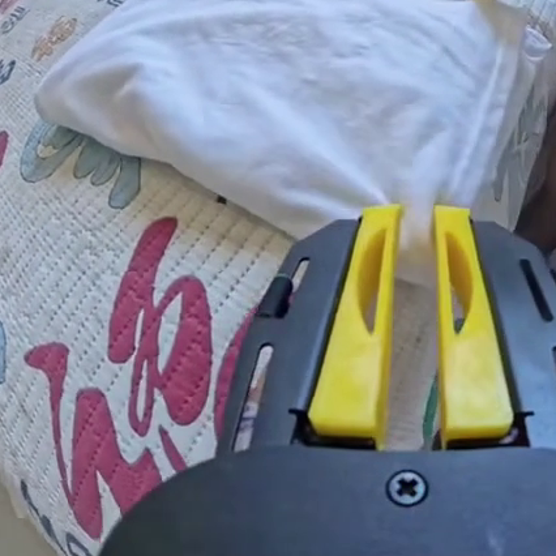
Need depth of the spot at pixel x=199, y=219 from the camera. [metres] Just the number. 0.231
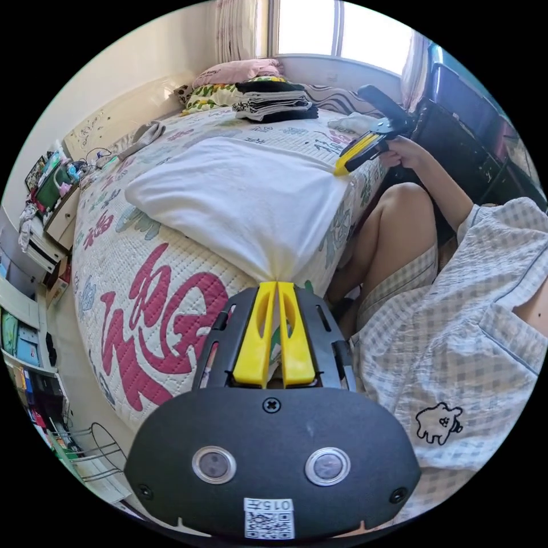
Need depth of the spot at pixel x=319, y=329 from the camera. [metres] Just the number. 0.081
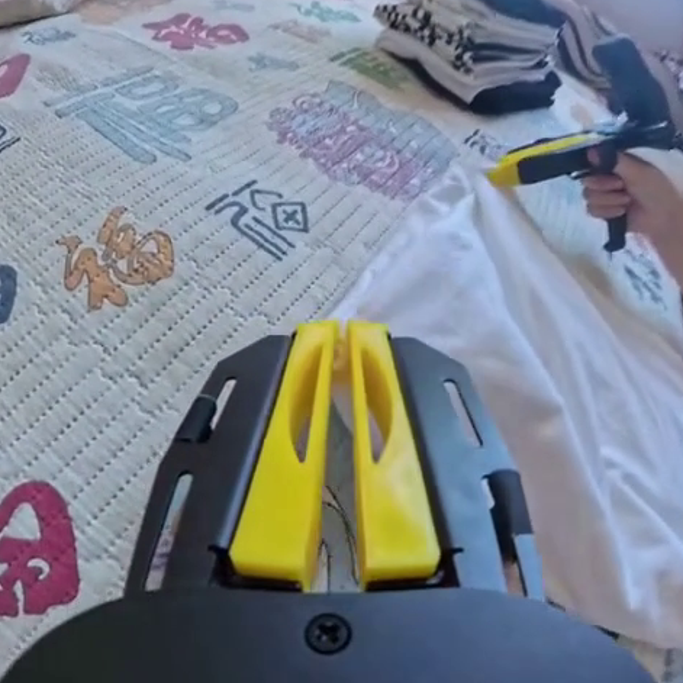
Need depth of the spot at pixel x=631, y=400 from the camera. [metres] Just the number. 0.284
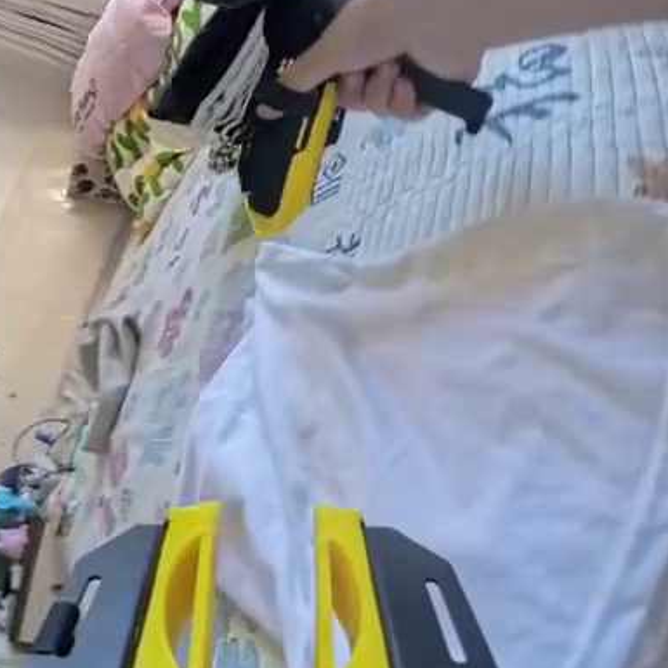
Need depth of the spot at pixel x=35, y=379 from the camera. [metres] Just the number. 1.916
